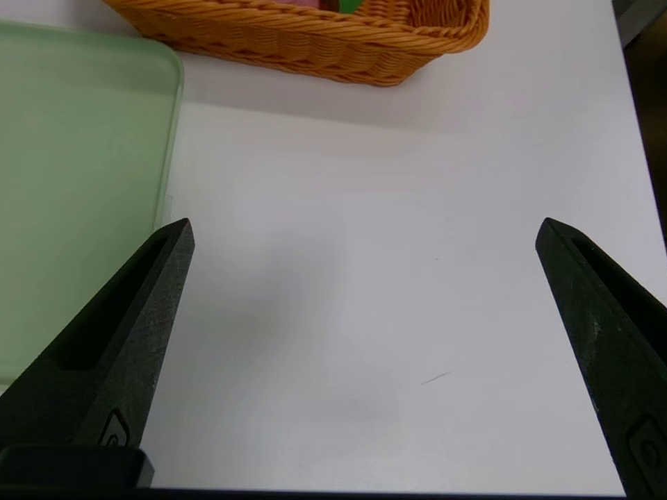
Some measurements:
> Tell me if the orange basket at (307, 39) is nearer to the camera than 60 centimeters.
Yes.
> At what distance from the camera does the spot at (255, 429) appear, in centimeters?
28.2 centimeters.
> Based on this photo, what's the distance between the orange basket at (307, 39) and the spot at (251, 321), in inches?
8.0 inches.
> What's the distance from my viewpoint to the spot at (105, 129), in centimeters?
33.6 centimeters.
